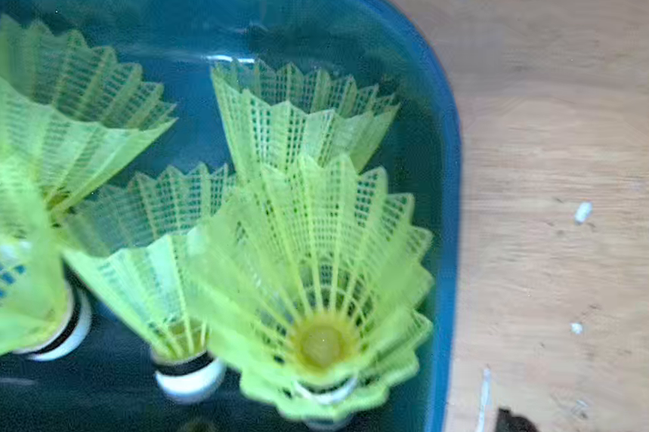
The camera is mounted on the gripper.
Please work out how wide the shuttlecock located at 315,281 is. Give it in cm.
6.4 cm
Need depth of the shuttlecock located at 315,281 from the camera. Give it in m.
0.145 m
